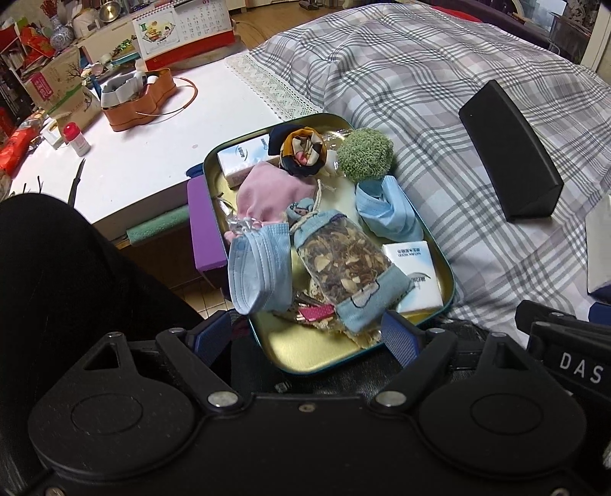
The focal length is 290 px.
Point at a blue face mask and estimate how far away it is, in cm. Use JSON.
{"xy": [382, 205], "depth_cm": 27.4}
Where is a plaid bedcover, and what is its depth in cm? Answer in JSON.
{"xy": [395, 69], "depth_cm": 34.7}
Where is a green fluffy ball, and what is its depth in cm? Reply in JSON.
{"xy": [366, 153], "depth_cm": 28.0}
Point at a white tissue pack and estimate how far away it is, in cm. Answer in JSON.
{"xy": [412, 257], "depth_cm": 27.1}
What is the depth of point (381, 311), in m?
0.230
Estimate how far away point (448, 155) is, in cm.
27.0
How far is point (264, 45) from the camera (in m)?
0.557
